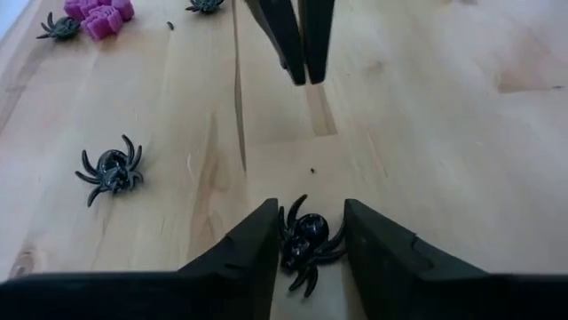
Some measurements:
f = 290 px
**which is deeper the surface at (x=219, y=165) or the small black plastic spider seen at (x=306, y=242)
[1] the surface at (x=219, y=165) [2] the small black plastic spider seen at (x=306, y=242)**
1

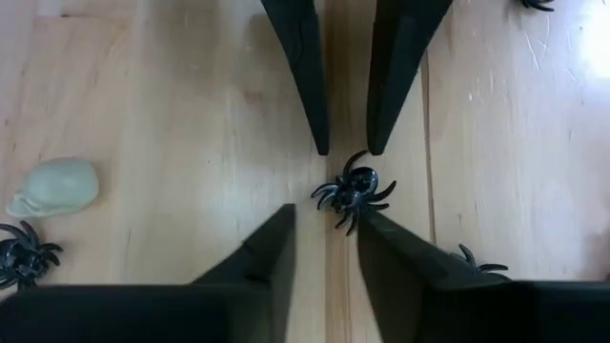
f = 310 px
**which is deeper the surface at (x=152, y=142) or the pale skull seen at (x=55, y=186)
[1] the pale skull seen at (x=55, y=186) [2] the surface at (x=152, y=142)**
2

